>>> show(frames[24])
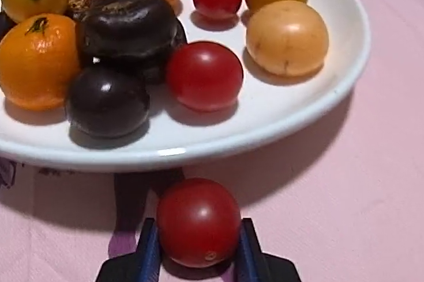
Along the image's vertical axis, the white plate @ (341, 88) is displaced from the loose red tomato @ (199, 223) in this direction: up.
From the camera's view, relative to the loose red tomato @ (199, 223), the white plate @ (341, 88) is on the right.
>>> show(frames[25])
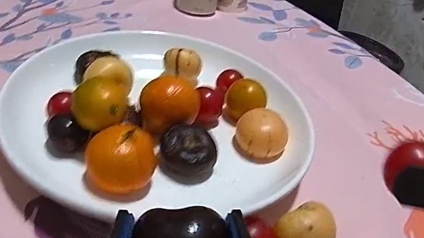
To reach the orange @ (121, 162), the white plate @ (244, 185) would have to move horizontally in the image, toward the left.
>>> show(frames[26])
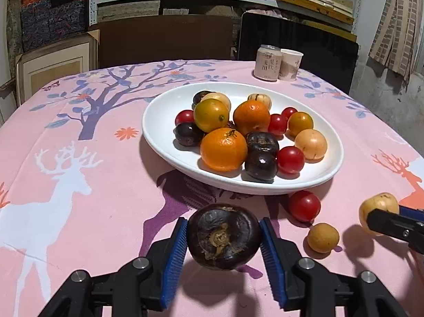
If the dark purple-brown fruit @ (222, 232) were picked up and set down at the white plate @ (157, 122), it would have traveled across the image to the left.
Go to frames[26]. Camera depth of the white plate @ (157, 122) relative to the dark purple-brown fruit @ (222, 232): farther.
